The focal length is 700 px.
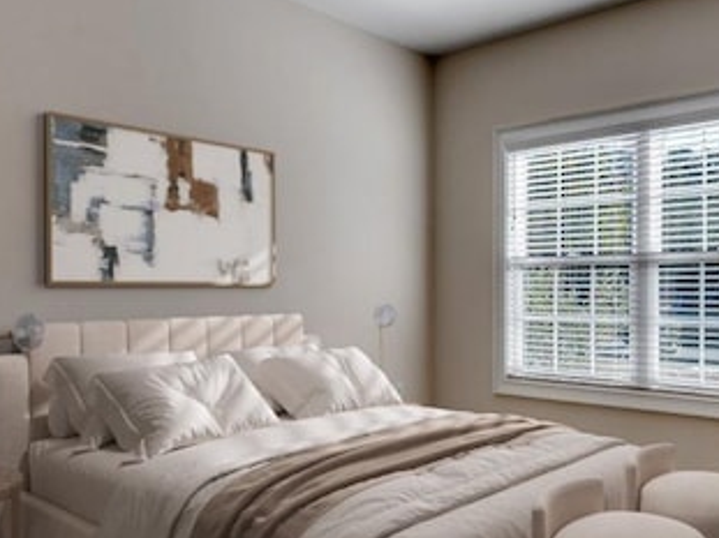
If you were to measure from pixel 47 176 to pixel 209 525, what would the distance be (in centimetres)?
191

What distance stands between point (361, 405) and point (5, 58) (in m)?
2.18

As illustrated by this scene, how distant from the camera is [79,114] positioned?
342cm

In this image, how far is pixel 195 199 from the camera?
12.5 feet

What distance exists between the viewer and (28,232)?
3.29 metres

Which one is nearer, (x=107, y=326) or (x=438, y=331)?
(x=107, y=326)

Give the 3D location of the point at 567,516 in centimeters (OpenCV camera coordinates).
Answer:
(57, 68, 186)

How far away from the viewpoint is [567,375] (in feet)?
14.3

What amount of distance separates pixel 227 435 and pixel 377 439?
0.66 m

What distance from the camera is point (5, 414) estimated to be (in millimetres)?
3015

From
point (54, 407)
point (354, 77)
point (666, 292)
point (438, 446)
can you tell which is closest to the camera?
point (438, 446)

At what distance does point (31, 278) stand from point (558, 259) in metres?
2.94

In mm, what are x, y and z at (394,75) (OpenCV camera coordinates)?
(263, -1358, 4893)

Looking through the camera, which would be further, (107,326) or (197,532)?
(107,326)

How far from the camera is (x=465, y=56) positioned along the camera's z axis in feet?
16.2

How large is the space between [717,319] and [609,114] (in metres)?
1.40

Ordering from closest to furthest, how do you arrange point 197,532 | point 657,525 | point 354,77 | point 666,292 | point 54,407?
point 657,525
point 197,532
point 54,407
point 666,292
point 354,77

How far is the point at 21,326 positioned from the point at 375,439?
1.49 m

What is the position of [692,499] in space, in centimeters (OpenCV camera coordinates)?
(100, 70, 199)

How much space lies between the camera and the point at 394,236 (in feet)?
16.0

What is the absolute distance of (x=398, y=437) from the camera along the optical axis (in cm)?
263

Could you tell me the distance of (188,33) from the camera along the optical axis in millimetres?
3804

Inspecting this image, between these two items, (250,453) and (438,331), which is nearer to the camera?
(250,453)
